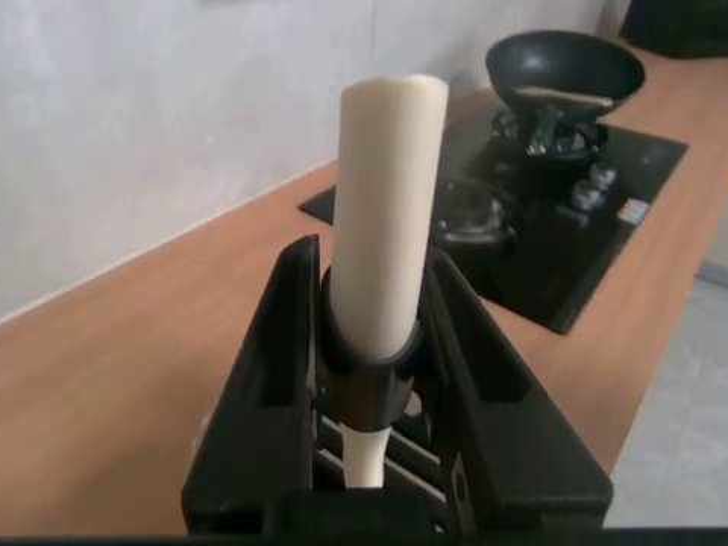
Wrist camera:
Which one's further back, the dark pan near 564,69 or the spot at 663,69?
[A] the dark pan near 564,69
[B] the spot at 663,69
[B]
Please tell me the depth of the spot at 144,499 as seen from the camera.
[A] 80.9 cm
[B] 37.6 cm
[B]
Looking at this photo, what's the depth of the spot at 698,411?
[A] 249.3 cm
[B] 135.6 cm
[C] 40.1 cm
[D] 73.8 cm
[B]
